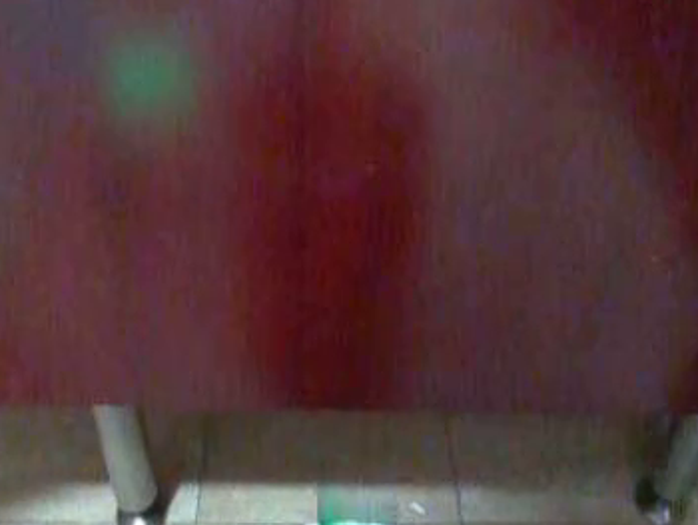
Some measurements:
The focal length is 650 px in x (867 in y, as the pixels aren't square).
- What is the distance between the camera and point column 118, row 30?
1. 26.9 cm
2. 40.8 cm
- 2. 40.8 cm
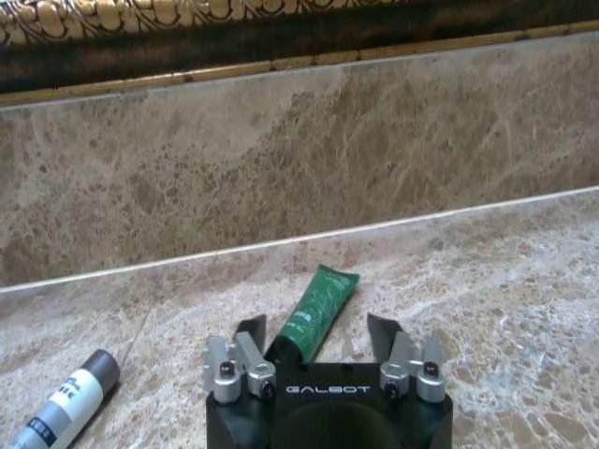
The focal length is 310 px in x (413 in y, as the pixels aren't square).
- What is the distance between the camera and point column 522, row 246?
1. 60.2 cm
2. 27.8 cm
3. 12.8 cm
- 2. 27.8 cm
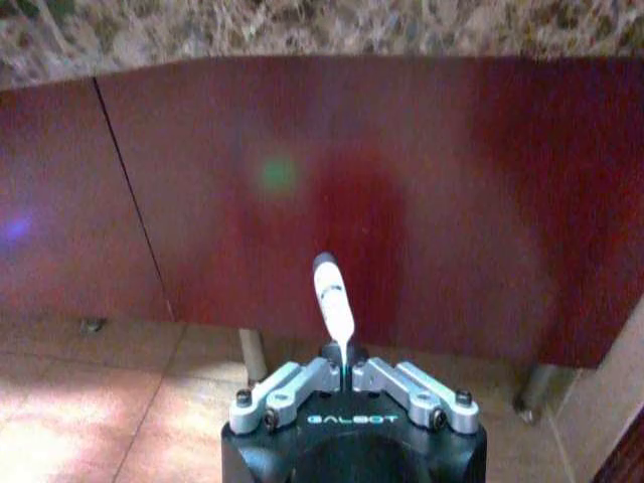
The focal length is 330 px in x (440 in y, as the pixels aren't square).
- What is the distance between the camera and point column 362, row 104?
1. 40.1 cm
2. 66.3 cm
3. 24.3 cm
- 1. 40.1 cm
